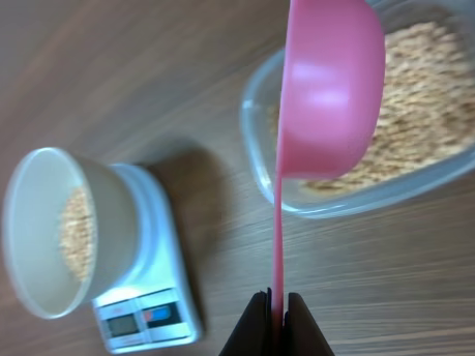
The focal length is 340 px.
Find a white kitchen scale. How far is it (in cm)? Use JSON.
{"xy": [147, 315], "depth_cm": 37.5}
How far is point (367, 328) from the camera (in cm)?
26.9
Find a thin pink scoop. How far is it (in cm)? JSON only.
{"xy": [335, 39], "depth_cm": 9.9}
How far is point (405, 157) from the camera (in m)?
0.233
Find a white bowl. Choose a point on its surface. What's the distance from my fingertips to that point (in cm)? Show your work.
Where the fingertips would meet: at (277, 308), depth ≈ 9.5 cm
White bowl: at (52, 171), depth ≈ 36.2 cm
Forward = object depth − fingertip depth = 36.2 − 9.5 = 26.7 cm
Right of the fingertips ≈ -24.6 cm
Down from the fingertips ≈ -5.0 cm
Distance = √(forward² + right² + down²) = √(26.7² + (-24.6)² + (-5.0)²) = 36.6 cm
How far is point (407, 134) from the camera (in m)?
0.232
